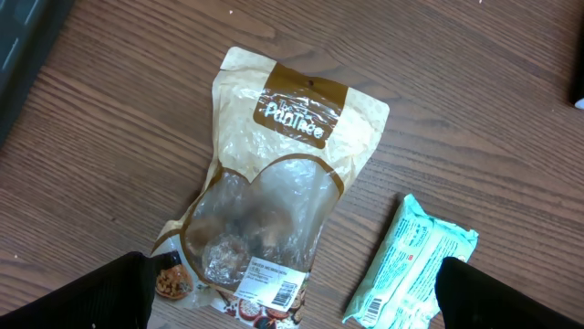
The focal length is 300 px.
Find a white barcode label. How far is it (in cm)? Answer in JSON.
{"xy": [273, 288], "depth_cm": 23.7}
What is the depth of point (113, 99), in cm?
26.1
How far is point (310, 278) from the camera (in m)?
0.276
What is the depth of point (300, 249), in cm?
24.7
